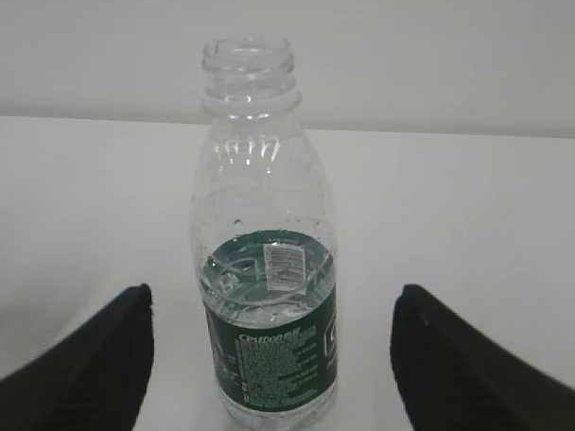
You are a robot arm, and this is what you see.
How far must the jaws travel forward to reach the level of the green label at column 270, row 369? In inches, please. 2
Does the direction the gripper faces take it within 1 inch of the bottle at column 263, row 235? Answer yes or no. Yes.
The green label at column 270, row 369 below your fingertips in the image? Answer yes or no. Yes.
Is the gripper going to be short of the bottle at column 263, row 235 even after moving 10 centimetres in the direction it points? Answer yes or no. No.
